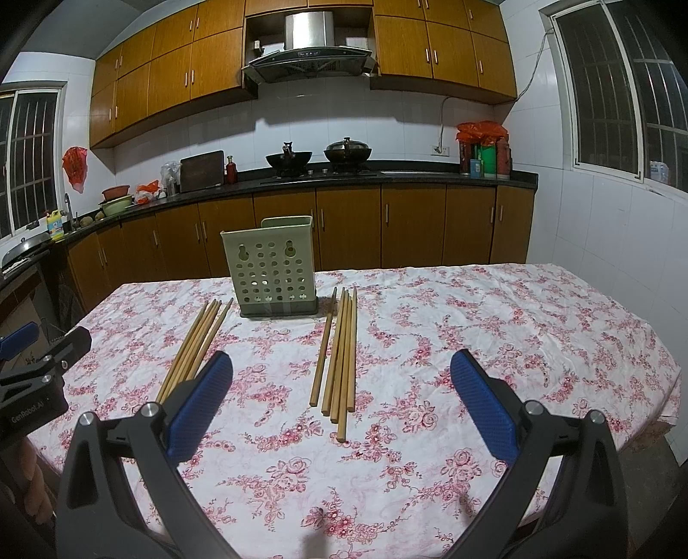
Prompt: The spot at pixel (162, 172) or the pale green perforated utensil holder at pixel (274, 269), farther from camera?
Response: The spot at pixel (162, 172)

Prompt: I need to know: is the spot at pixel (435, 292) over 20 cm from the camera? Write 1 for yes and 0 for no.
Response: 1

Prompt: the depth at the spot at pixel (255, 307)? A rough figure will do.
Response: Approximately 41 cm

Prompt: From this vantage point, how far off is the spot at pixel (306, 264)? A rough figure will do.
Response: Approximately 38 cm

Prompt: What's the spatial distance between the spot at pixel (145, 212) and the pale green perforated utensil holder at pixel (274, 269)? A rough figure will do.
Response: Approximately 171 cm

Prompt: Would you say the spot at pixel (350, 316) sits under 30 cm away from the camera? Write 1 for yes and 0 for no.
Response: 0

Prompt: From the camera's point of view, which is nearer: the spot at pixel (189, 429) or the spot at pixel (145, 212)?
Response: The spot at pixel (189, 429)

